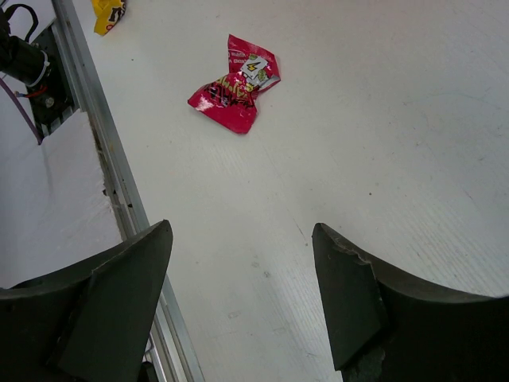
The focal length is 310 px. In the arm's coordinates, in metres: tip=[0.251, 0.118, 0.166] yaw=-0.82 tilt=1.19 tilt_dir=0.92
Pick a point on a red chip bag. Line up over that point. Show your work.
Red chip bag: at (225, 99)
Going straight down, the gripper lands at: (313, 255)
Error right in the picture ≈ -0.089 m
Error up in the picture ≈ 0.175 m
Picture right, in the arm's axes = (cos(yaw), sin(yaw)) = (cos(-0.82), sin(-0.82)) = (0.682, -0.731)
Picture up, in the arm's axes = (-sin(yaw), cos(yaw)) = (0.731, 0.682)
Move = error right × picture right + error up × picture up = -0.089 × (0.682, -0.731) + 0.175 × (0.731, 0.682) = (0.067, 0.184) m
Goal = tip + move = (0.251, 0.118) + (0.067, 0.184) = (0.318, 0.302) m
Length of the move = √(0.067² + 0.184²) = 0.196 m
Lined up to begin with (within 0.02 m)? 0.196 ≥ 0.02, so no
